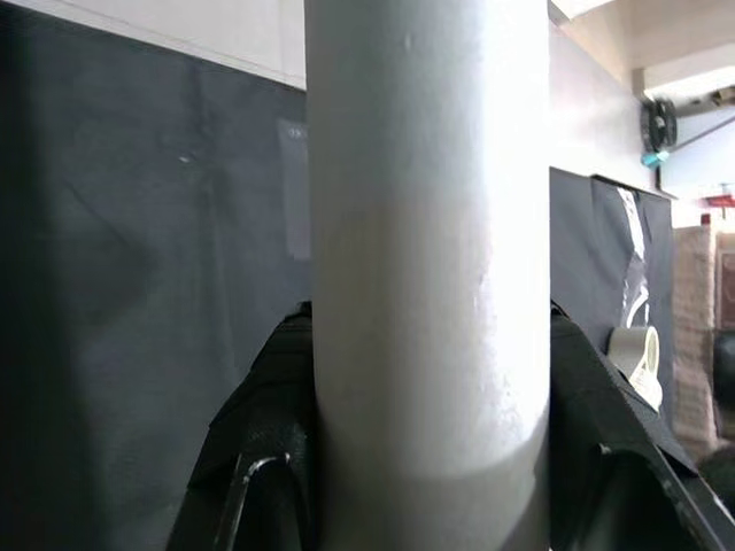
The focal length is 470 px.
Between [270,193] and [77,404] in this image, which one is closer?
[77,404]

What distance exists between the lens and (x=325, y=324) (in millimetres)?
62

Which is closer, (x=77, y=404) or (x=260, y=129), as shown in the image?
(x=77, y=404)

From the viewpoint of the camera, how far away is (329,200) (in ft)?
0.20

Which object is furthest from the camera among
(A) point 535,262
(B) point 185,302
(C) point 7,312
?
(B) point 185,302

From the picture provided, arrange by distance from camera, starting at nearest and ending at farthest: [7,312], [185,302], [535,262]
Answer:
[535,262] → [7,312] → [185,302]

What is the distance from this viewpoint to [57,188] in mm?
129

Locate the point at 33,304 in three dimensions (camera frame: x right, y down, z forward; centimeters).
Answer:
(-9.0, 0.9, 12.5)

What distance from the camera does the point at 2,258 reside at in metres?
0.12

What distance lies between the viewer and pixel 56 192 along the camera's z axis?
0.13 m

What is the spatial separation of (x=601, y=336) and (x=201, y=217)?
17.52 inches

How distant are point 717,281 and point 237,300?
1.26m

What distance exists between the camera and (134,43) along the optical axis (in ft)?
0.49

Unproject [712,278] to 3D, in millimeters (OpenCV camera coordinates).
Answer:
(797, 20, 1081)

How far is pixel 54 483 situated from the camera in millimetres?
129

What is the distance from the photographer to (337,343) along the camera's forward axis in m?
0.06

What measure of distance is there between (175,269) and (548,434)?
12.9 cm

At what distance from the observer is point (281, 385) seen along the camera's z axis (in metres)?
0.07

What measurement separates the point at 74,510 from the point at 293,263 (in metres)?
0.11

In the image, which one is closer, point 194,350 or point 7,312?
point 7,312

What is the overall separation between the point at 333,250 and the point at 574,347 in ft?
0.13

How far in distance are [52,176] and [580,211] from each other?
1.376 ft

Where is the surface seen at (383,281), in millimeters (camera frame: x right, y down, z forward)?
(2, 1, 56)
